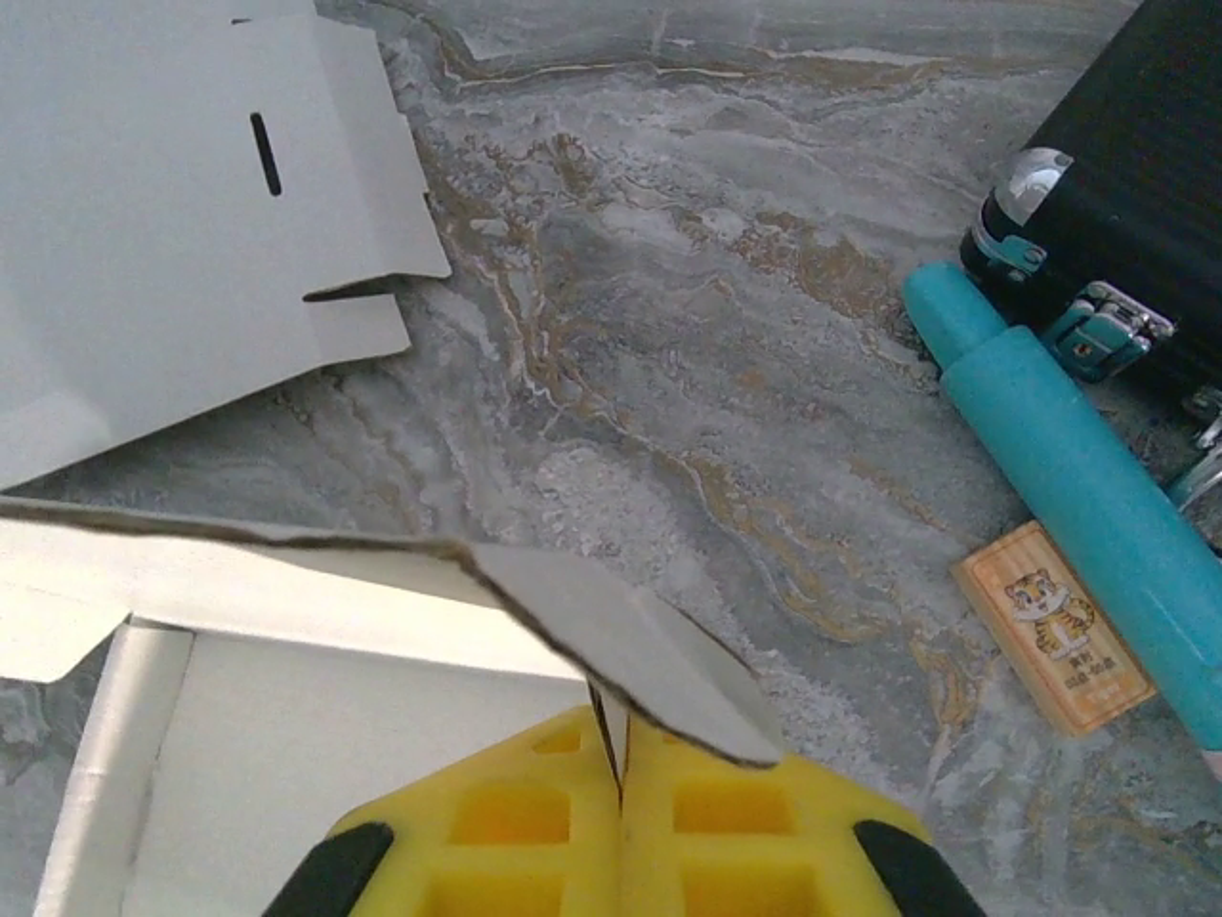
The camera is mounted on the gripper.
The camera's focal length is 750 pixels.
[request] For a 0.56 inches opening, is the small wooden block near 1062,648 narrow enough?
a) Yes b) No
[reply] b)
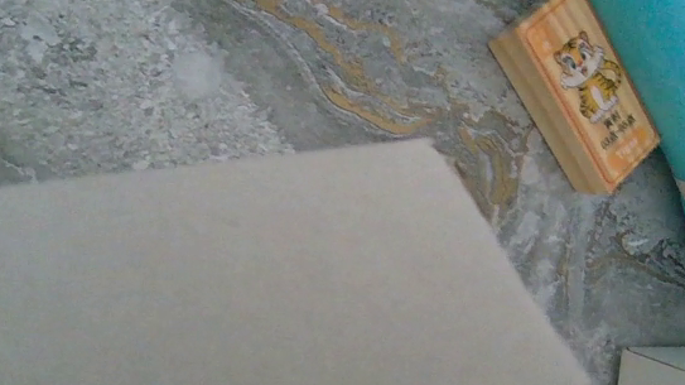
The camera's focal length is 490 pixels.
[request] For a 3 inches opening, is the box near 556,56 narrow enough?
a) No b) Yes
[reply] b)
